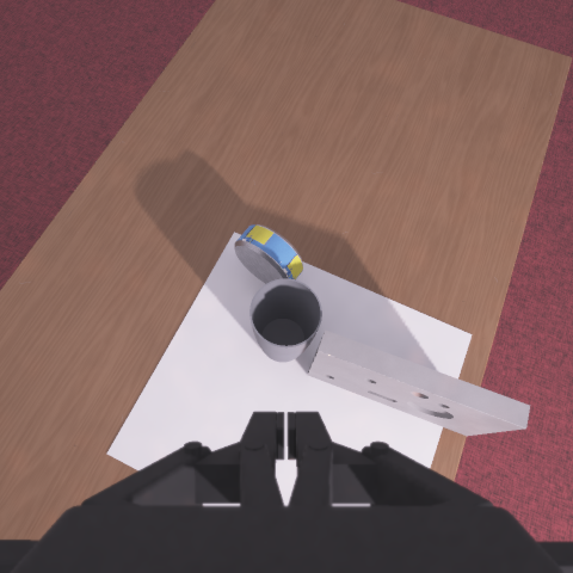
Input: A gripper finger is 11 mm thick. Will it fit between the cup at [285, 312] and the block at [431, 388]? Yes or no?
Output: No.
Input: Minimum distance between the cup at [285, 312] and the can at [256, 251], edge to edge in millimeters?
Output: 22 mm.
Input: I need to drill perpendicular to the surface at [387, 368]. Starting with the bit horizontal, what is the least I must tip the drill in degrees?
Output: 89 degrees.
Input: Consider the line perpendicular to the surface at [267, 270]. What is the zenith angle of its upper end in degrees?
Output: 90 degrees.
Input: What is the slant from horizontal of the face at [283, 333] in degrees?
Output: 0 degrees.
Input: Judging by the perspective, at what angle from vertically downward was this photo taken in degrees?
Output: 22 degrees.
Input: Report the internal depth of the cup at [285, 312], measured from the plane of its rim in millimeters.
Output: 106 mm.
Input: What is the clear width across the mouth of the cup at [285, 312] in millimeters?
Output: 69 mm.
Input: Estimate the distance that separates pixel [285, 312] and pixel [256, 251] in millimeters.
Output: 87 mm.
